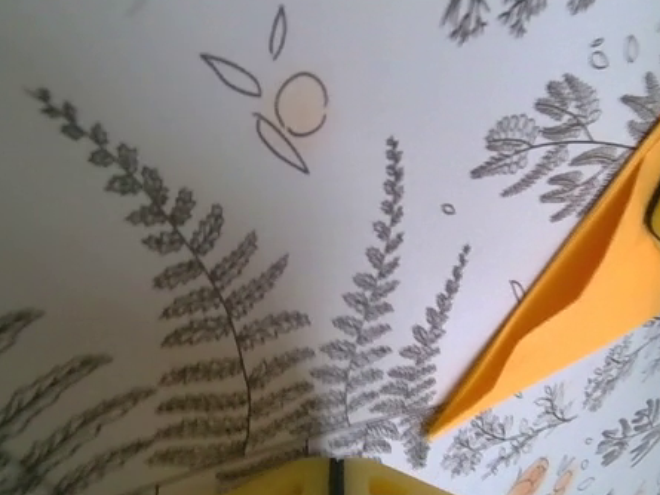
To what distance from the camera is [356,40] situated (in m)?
0.069

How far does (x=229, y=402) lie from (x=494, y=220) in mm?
54

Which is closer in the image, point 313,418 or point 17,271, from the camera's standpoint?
point 17,271

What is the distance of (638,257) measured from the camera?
5.47 inches

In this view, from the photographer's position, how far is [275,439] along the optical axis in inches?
3.41

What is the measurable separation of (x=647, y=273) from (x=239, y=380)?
0.116 metres

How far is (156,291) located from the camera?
65 mm

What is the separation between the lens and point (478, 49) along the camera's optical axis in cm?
8.2

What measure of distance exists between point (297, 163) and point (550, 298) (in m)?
0.075

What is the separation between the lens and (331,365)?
88 mm

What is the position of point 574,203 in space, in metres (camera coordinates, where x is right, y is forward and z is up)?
(0.048, 0.115, 0.009)

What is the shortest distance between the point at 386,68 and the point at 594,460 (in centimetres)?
16.8

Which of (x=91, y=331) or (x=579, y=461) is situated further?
(x=579, y=461)

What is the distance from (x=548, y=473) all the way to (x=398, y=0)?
14.6 centimetres

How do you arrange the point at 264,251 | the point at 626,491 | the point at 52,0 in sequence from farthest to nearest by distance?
the point at 626,491
the point at 264,251
the point at 52,0

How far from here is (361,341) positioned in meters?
0.090

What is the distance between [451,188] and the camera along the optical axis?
0.295 feet

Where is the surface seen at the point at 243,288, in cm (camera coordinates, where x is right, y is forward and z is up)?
(-1.1, 7.2, -0.5)

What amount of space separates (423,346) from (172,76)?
64mm

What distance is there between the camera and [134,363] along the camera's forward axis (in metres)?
0.067

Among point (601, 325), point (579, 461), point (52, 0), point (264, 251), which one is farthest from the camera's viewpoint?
point (579, 461)

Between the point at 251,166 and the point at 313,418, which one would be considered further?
the point at 313,418

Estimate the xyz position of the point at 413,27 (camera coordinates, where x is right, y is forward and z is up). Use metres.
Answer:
(0.010, 0.073, 0.027)
